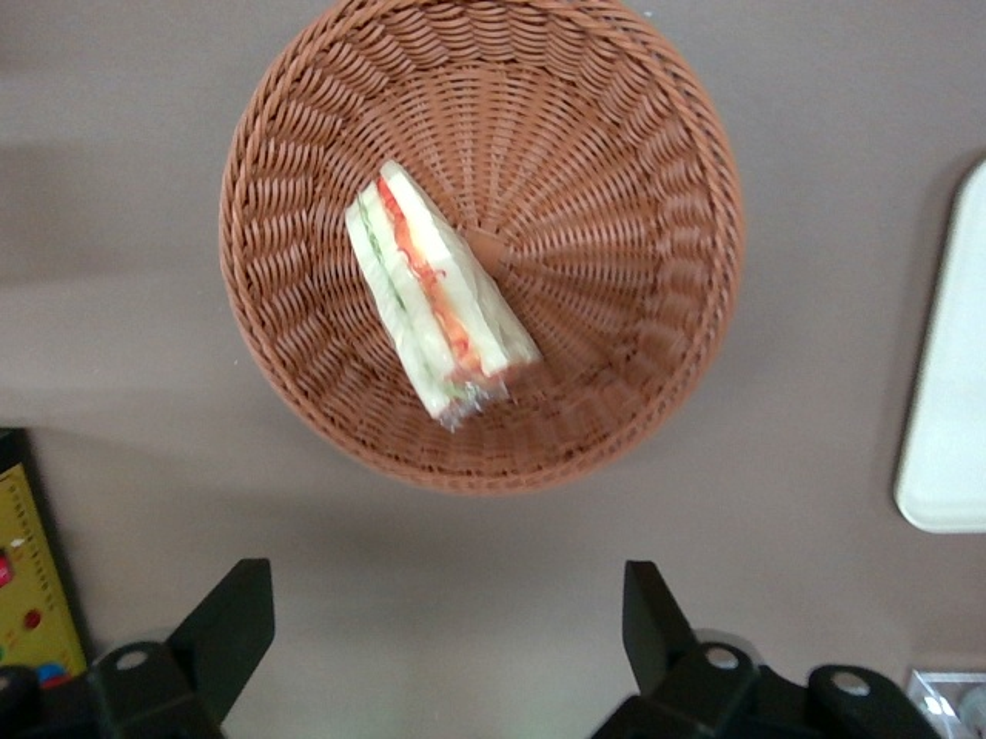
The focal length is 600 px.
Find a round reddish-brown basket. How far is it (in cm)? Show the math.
Location: (624, 185)
Edge pixels: (221, 246), (741, 246)
Apparent span = 741 - 221 = 520 px
Actual span ~ 28.8 cm
Distance from the camera = focal length * actual span / apparent span = 600 * 28.8 / 520 = 33.2 cm
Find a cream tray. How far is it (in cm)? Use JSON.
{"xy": [943, 401], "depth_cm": 40.7}
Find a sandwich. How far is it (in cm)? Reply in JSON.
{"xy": [433, 297], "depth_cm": 29.7}
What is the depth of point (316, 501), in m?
0.457
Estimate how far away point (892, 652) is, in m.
0.485
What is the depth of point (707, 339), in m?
0.342
